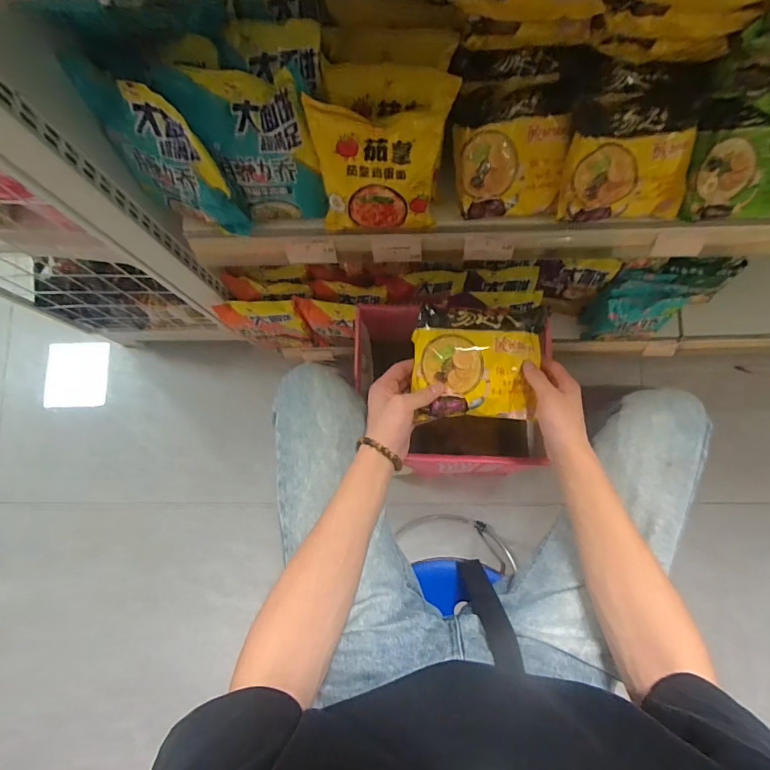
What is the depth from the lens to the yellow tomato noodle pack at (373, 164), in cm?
51.3
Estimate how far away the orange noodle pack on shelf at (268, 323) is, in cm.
85.7
